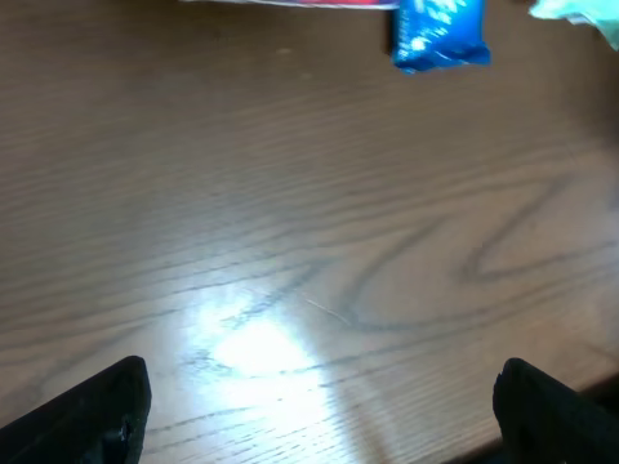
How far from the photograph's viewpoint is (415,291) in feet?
0.963

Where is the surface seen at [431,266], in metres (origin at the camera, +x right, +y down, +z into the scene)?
(0.086, 0.024, 0.293)

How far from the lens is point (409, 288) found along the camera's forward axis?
29.2 centimetres

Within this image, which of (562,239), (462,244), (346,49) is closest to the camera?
(346,49)

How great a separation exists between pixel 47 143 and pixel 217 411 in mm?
189

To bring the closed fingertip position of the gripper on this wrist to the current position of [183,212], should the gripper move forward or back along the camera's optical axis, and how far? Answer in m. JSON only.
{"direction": "forward", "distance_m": 0.149}

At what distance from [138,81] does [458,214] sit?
0.708 feet

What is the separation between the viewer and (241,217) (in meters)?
0.253

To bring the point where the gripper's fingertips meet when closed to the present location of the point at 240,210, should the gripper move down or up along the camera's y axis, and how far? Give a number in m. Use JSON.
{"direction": "up", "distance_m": 0.047}

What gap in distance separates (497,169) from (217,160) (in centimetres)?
19.0

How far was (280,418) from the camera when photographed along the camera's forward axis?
0.289 metres

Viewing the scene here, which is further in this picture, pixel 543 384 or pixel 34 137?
pixel 34 137

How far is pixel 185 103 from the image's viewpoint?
23.2cm

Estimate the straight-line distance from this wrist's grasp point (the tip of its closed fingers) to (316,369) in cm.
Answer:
20.2

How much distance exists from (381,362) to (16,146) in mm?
258

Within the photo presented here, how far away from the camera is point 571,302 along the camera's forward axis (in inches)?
13.06

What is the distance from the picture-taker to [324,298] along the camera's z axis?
0.277 metres

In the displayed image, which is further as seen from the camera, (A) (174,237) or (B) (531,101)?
(B) (531,101)

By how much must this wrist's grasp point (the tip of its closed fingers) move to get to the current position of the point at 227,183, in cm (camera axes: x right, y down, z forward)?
(-4.9, -6.2, 15.1)

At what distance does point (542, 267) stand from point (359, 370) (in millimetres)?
162

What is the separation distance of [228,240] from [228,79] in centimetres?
9.2

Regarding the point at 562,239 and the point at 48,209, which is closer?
the point at 48,209

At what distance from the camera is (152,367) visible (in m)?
0.259

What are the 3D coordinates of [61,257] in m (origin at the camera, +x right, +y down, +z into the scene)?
(-0.137, 0.014, 0.233)

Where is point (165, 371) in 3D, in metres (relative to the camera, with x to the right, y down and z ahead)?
(-0.089, 0.087, 0.261)

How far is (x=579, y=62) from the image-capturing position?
28.8cm

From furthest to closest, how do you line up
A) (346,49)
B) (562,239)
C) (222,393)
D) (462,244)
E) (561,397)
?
1. (562,239)
2. (462,244)
3. (222,393)
4. (346,49)
5. (561,397)
